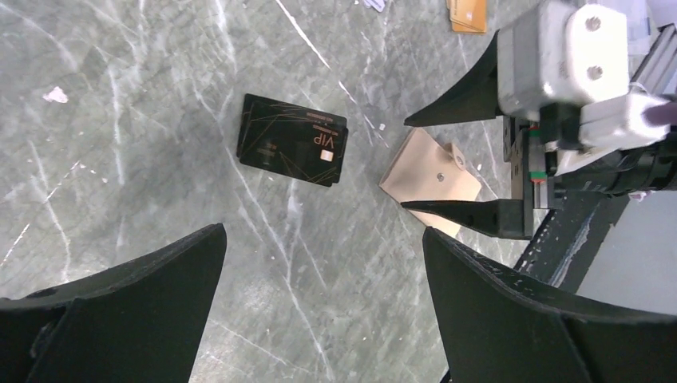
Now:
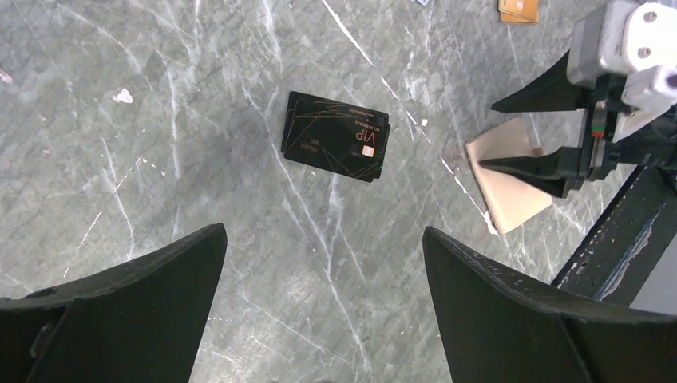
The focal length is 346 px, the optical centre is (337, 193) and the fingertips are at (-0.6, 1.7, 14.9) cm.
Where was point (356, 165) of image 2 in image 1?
[315, 170]
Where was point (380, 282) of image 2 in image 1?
[341, 289]
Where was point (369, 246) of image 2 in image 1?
[329, 252]
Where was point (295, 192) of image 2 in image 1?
[252, 198]
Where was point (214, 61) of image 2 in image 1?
[162, 59]
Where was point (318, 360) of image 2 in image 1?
[279, 372]
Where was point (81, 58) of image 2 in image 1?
[4, 51]
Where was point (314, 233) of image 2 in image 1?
[273, 240]
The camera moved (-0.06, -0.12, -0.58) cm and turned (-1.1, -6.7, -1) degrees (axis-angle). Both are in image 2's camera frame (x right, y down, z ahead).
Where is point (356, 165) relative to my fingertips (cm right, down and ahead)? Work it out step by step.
In image 1: (315, 170)
Lens distortion: small
With the camera's turn undone = (315, 170) rotated by (1.1, 6.7, 1) degrees = (356, 163)
Shift in y = 163 - 165 = -2 px, too small to triangulate
Depth ~ 31.4 cm
Right of the camera = (x - centre x) * depth / focal length = (356 - 337) * 31.4 / 346 = 1.7 cm
Down from the camera = (y - centre y) * depth / focal length = (165 - 193) * 31.4 / 346 = -2.5 cm
Offset = (right, down, depth) - fingertips = (1.7, -2.5, 31.4) - (-0.6, 1.7, 14.9) = (2.3, -4.2, 16.5) cm
Between the fingers? no
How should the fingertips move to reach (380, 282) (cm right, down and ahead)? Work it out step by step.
In image 1: (341, 289)
Lens distortion: small
With the camera's turn undone = (341, 289) rotated by (1.1, 6.7, 1) degrees = (380, 283)
Shift in y = 283 - 282 = 1 px, too small to triangulate
Depth ~ 33.0 cm
Right of the camera = (x - centre x) * depth / focal length = (380 - 337) * 33.0 / 346 = 4.1 cm
Down from the camera = (y - centre y) * depth / focal length = (282 - 193) * 33.0 / 346 = 8.5 cm
Offset = (right, down, depth) - fingertips = (4.1, 8.5, 33.0) - (-0.6, 1.7, 14.9) = (4.7, 6.8, 18.1) cm
Between the fingers? no
